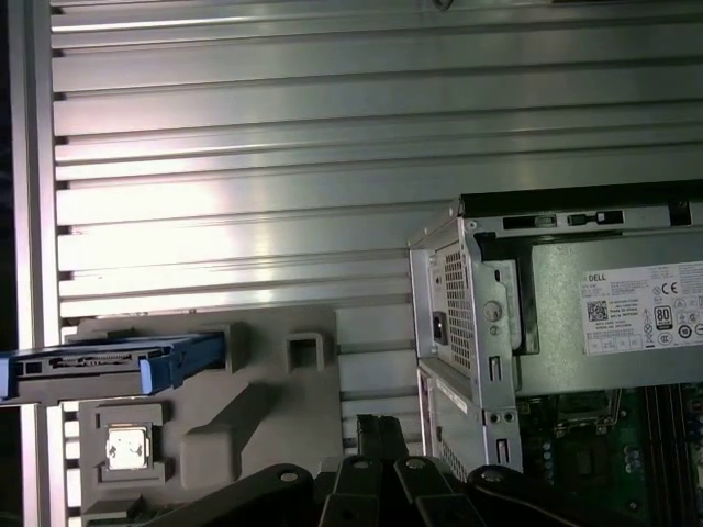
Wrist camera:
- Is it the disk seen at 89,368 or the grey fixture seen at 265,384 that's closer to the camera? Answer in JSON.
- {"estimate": "disk"}
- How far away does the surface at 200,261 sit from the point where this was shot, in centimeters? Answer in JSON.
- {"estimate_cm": 37.3}
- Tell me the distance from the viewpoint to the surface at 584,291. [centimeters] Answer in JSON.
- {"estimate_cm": 22.0}
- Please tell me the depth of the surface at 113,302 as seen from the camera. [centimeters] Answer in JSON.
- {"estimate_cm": 37.0}
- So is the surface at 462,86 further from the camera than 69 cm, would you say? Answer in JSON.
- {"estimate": false}
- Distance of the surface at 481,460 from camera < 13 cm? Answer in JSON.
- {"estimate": false}
